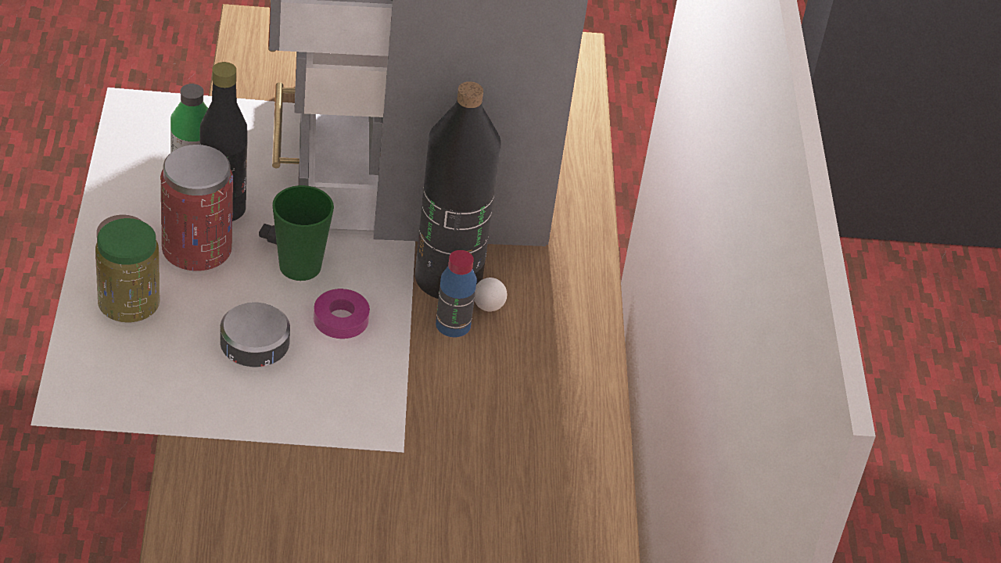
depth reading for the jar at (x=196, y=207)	2.55 metres
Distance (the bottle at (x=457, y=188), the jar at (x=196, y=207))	0.33 metres
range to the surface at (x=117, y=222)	2.51 metres
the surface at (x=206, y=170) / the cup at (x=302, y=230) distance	0.14 metres
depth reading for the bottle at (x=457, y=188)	2.50 metres
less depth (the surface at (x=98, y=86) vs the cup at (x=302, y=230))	the cup at (x=302, y=230)
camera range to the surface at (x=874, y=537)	3.33 metres
